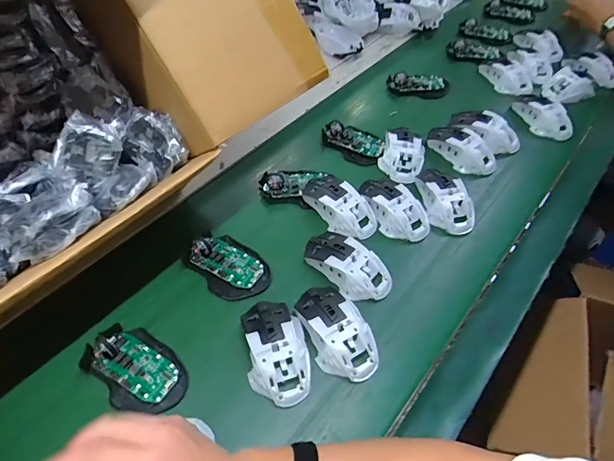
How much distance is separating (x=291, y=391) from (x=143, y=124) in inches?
13.19

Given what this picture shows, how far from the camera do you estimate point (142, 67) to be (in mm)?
491

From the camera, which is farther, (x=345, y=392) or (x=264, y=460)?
(x=345, y=392)

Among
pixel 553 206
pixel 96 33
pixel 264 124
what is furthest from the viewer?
pixel 264 124

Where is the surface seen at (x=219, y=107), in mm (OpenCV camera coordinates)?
(-98, -138, 489)

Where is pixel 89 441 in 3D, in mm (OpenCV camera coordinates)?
(-160, 155, 320)

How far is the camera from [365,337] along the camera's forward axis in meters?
0.47

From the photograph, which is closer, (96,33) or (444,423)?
(444,423)

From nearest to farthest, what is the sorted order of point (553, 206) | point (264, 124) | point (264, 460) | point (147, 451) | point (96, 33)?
point (147, 451)
point (264, 460)
point (96, 33)
point (553, 206)
point (264, 124)

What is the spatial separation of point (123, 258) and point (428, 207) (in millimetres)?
510

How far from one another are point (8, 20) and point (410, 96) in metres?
0.59

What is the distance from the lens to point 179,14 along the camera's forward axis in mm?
452

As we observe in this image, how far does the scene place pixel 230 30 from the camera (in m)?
0.48

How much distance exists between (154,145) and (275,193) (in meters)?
0.18

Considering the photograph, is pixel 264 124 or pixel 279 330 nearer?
pixel 279 330

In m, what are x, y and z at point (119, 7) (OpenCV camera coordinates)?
(-0.193, -0.229, 0.447)

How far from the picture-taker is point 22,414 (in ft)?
1.60

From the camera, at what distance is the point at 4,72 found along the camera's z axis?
1.494ft

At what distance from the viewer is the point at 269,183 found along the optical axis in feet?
2.03

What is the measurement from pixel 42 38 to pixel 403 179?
48.2cm

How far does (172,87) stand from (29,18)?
169mm

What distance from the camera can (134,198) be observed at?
0.47 meters

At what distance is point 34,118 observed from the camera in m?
0.47
